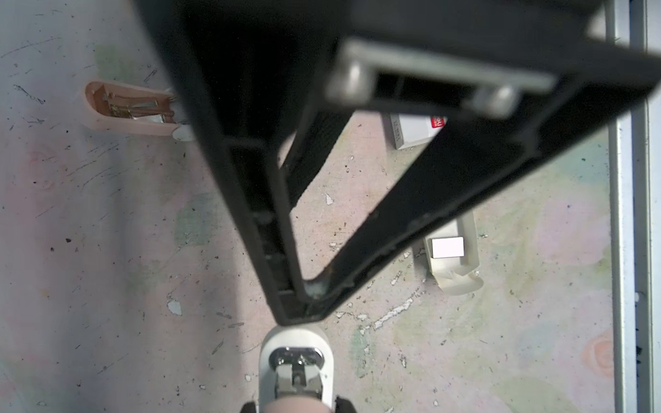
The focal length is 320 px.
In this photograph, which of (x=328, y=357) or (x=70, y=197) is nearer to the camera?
(x=328, y=357)

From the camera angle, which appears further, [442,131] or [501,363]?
[501,363]

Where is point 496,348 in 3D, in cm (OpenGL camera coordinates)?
(11.5, -9.4, -23.0)

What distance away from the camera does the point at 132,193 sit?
226mm

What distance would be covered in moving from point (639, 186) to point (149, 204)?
0.338 metres

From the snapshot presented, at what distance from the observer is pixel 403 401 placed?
227 mm

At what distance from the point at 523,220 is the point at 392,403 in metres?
0.150

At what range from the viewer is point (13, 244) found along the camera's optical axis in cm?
22.3

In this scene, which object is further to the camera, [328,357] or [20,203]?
[20,203]

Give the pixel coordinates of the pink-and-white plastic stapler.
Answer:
(296, 370)

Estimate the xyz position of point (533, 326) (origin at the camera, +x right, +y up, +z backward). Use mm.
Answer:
(139, -78, -231)

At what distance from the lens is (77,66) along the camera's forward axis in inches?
8.96

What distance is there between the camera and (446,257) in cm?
22.6

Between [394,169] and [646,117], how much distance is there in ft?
0.529

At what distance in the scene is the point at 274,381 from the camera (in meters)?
0.094

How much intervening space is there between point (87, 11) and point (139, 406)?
28.4 cm

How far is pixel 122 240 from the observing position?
0.225 meters

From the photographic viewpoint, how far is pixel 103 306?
0.224m
